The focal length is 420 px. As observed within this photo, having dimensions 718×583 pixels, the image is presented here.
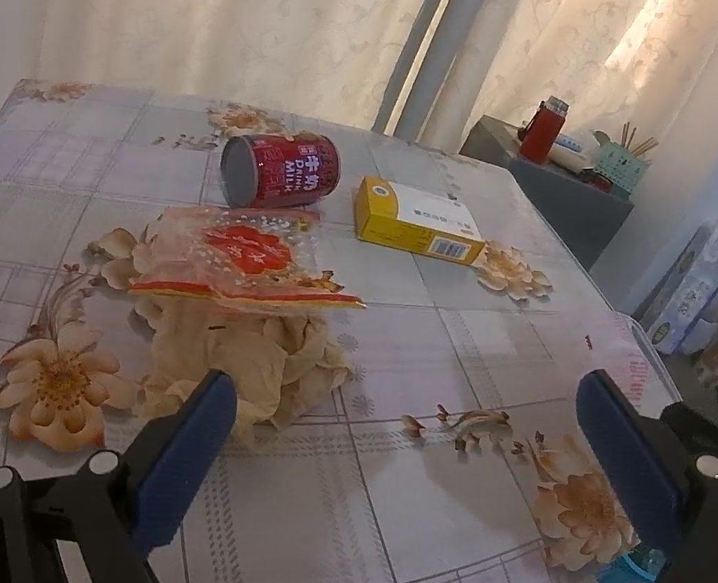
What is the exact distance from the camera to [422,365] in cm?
29.2

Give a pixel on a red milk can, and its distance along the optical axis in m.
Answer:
(282, 169), 0.334 m

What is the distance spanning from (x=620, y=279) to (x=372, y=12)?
1215 mm

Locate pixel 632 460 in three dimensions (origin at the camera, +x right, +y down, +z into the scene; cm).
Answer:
(5.8, 3.8, 7.3)

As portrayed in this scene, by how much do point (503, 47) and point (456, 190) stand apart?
777mm

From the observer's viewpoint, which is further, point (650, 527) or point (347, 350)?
point (347, 350)

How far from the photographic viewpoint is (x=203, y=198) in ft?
1.145

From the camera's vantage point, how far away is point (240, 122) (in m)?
0.480

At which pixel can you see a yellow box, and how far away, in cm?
[419, 222], 37.1 cm

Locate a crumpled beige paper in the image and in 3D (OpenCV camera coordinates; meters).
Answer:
(244, 355), at (-0.061, 0.034, 0.216)

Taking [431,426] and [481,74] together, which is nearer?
[431,426]

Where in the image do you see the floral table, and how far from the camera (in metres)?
(402,520), 0.201 metres

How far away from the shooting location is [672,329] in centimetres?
120.0

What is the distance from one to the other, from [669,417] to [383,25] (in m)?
1.136

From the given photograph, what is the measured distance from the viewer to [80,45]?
847mm

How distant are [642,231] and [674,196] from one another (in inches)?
7.06

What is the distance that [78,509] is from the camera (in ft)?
0.184

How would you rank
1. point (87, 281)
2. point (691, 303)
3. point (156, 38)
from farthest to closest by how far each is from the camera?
point (691, 303) > point (156, 38) > point (87, 281)

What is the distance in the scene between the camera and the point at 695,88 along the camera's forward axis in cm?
98.8

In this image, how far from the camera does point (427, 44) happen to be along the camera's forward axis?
0.990m

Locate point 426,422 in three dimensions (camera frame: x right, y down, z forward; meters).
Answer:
(0.041, 0.083, 0.255)
